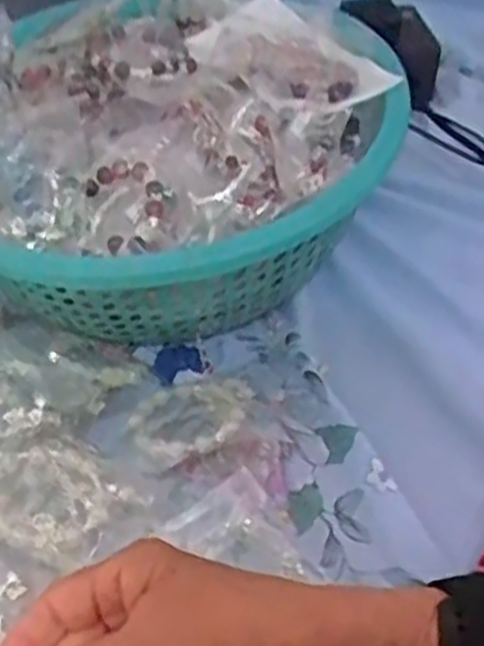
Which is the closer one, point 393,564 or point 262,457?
point 393,564

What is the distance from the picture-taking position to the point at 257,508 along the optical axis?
38.8cm

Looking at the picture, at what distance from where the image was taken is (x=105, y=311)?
445 millimetres

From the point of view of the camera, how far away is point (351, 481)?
0.410 m

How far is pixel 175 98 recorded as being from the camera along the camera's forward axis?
1.526ft

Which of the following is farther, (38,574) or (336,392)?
(336,392)

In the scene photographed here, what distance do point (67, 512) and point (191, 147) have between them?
0.202 metres

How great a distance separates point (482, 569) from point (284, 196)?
0.217 metres

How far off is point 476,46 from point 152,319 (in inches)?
16.84

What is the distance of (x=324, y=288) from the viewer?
501 millimetres

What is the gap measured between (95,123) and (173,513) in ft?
0.742

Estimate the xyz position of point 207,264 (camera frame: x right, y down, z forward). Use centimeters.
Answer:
(-1.7, -2.8, 39.9)

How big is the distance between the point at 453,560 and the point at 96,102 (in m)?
0.316

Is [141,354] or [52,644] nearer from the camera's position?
[52,644]

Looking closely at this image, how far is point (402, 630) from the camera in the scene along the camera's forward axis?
0.957 ft

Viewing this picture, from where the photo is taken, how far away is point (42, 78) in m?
0.496

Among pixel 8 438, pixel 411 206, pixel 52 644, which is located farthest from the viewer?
pixel 411 206

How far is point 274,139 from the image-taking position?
444 mm

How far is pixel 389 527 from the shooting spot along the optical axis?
39.0 centimetres

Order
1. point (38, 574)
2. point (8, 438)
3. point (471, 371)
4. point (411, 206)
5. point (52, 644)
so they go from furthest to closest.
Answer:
point (411, 206) → point (471, 371) → point (8, 438) → point (38, 574) → point (52, 644)

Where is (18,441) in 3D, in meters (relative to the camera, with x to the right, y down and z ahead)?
(-0.115, 0.061, 0.413)

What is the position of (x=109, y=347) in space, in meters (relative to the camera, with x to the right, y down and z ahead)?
(-0.080, 0.015, 0.486)

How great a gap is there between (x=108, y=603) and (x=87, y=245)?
0.641 feet
